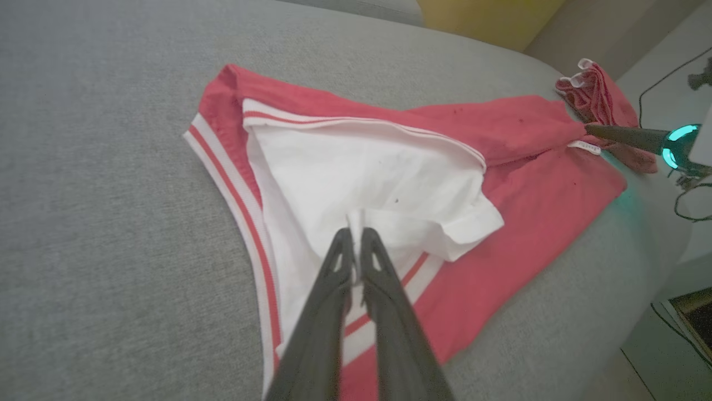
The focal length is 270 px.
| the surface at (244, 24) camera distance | 24 cm |
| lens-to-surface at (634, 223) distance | 32 cm |
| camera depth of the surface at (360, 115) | 17 cm |
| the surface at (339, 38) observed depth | 27 cm |
